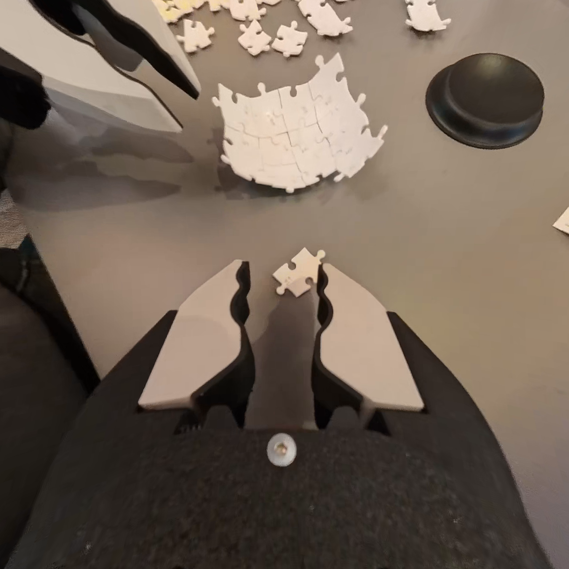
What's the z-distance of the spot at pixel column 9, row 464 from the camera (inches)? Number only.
4.3
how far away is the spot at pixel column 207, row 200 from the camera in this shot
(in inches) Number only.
7.3
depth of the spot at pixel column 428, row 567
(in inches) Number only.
1.4
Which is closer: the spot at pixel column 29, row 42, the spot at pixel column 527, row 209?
spot at pixel column 29, row 42
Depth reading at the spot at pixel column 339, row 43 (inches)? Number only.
8.7
